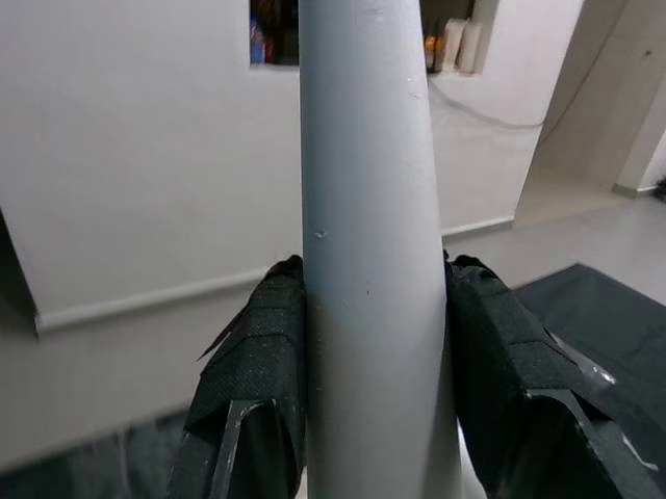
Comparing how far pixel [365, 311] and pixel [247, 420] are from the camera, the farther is pixel [365, 311].
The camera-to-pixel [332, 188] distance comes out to 87 millimetres.
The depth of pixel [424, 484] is 78 millimetres.
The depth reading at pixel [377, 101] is 88 millimetres.
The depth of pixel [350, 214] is 85 millimetres.
